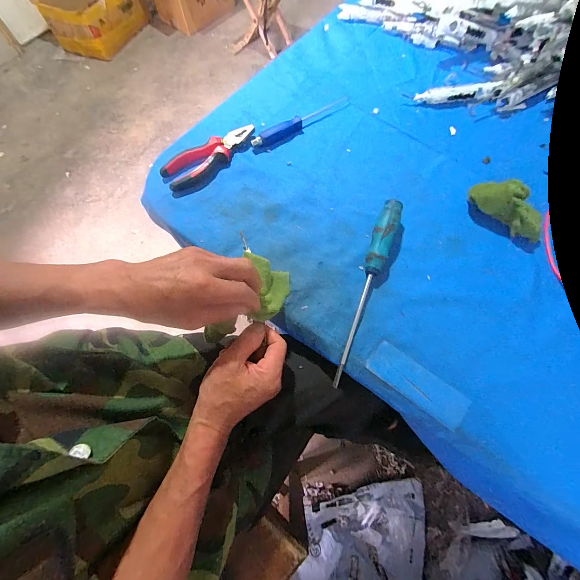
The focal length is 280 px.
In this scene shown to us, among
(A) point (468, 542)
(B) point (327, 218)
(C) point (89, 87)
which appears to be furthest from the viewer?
(C) point (89, 87)

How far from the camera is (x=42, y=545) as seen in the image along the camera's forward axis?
19.3 centimetres

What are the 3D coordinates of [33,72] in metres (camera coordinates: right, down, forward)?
(-1.346, -1.140, 1.496)

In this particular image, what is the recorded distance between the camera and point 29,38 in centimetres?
154.3

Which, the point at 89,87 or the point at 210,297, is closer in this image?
the point at 210,297

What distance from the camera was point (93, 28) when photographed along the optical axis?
1.398 meters

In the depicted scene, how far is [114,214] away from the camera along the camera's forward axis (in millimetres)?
1157

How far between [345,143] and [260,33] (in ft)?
4.764

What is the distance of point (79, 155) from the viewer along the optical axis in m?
1.288

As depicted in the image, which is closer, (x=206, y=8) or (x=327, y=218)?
(x=327, y=218)

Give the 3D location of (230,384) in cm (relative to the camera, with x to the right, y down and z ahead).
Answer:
(-6.4, 10.0, 30.3)

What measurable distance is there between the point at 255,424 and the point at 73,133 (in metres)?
1.656

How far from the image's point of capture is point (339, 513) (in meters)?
0.781

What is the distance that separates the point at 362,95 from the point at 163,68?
4.946ft

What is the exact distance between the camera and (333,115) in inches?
19.03

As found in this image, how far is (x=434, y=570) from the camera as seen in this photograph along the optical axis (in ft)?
2.348

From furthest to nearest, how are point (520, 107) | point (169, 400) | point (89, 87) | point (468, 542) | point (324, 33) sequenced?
point (89, 87)
point (468, 542)
point (324, 33)
point (520, 107)
point (169, 400)

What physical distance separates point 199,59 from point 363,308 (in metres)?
1.858

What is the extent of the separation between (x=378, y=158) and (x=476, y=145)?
0.538 feet

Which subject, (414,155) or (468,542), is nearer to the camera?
(414,155)

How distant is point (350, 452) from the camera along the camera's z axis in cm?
85.9

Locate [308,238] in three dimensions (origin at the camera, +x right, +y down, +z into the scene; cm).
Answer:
(2.6, -7.2, 39.7)

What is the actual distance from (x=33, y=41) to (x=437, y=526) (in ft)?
9.145
